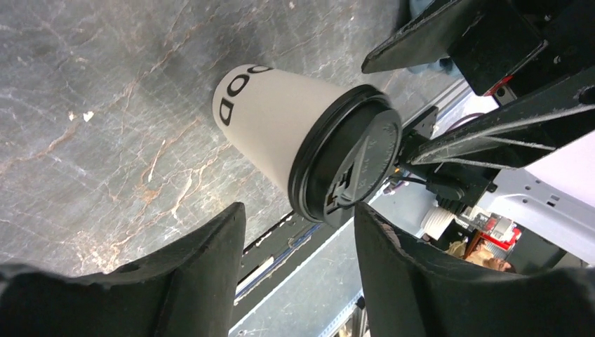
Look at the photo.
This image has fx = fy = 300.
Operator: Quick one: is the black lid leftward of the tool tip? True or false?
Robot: false
